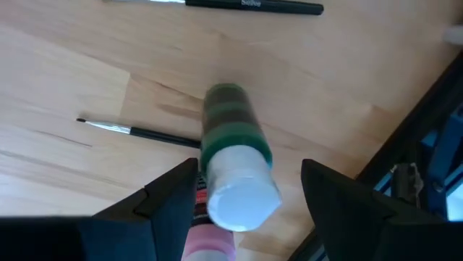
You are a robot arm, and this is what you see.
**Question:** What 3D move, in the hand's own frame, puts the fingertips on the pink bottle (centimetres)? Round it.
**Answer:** left 2; down 5; forward 0

